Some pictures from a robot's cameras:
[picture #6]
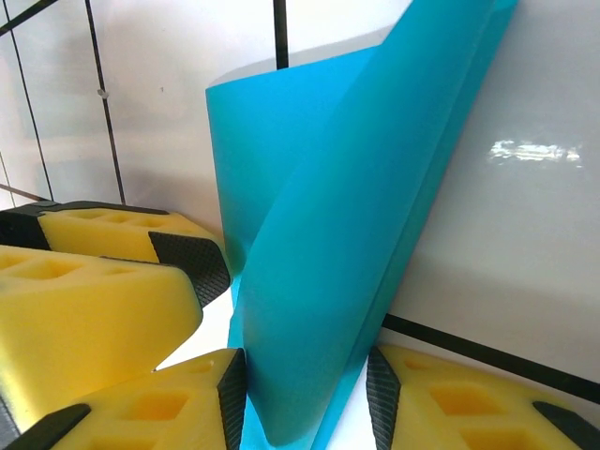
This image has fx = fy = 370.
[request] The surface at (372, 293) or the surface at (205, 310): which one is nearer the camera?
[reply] the surface at (372, 293)
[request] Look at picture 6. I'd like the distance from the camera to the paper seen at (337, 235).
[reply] 6.8 cm
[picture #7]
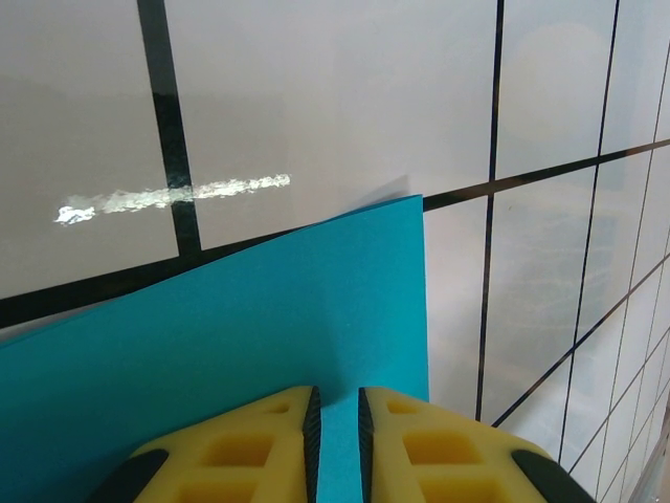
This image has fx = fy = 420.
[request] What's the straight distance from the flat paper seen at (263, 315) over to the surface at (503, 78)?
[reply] 10.3 cm
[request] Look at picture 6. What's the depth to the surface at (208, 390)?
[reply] 6.8 cm
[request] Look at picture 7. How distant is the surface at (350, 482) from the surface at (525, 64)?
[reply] 13.6 cm
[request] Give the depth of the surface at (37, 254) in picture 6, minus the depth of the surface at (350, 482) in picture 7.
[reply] -2.4 cm
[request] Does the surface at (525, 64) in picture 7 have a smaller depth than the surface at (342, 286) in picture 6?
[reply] no
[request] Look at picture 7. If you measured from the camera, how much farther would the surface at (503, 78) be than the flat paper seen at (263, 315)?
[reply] 4.5 cm
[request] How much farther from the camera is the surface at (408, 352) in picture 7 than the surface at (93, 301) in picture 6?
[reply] 4.2 cm
